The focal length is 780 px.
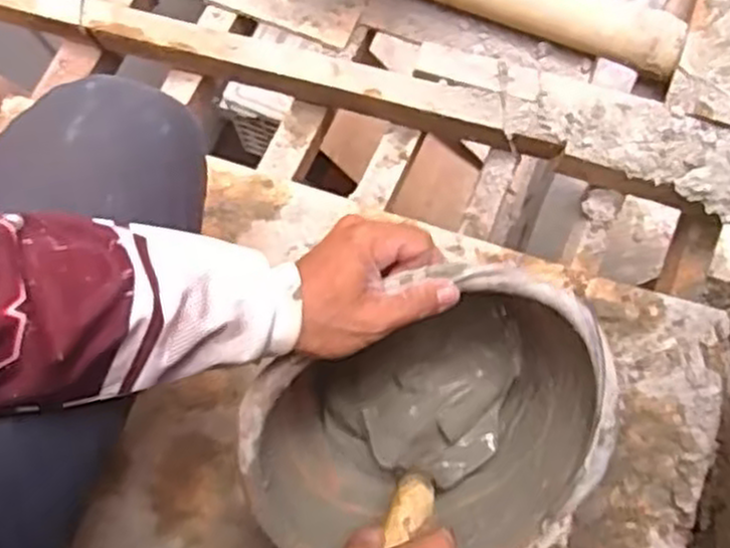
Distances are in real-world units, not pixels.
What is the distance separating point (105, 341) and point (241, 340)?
81 millimetres

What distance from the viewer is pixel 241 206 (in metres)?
0.766

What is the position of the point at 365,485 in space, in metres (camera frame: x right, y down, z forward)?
(0.002, 0.161, 0.671)

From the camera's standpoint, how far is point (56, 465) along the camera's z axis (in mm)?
496

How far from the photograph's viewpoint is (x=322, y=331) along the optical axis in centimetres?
48.7

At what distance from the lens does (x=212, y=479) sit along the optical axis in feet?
2.400

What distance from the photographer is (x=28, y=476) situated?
48.9 cm

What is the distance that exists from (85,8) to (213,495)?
1.567ft

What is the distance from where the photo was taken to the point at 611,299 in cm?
74.1

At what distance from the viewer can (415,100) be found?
73.1cm

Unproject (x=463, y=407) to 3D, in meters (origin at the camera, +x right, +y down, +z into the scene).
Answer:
(0.076, 0.095, 0.628)

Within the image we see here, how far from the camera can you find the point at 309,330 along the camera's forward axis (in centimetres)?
48.6

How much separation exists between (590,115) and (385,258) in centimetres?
33.2

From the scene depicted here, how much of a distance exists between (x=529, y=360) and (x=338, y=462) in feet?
0.573

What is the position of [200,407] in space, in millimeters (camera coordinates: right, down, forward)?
(-147, 112, 744)

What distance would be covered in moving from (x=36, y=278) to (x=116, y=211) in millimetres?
91

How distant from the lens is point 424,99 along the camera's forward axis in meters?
0.733
